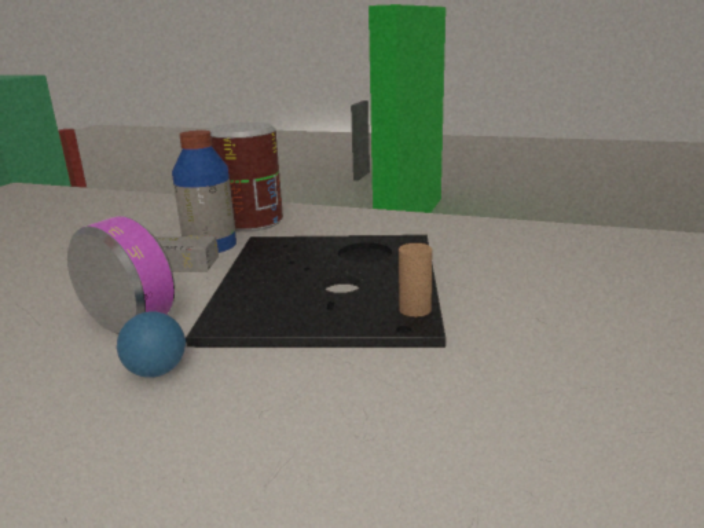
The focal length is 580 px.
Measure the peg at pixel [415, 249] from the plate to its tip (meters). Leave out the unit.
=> 0.049
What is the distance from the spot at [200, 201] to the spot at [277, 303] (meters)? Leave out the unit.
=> 0.165
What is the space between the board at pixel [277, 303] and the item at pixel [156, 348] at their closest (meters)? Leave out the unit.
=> 0.015
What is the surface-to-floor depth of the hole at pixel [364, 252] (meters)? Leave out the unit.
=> 0.006
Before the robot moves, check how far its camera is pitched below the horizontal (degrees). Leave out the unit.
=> 23
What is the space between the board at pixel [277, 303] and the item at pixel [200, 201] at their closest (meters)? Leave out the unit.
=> 0.015
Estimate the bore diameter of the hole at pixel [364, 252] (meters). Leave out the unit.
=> 0.052
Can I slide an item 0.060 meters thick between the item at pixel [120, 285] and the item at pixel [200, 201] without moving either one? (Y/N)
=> Y
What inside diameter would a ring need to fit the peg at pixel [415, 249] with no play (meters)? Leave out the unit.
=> 0.024
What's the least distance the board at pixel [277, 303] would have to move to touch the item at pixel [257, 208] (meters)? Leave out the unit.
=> 0.035
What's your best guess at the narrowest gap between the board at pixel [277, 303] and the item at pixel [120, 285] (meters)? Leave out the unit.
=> 0.021
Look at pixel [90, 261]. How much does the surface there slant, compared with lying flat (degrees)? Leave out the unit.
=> 90
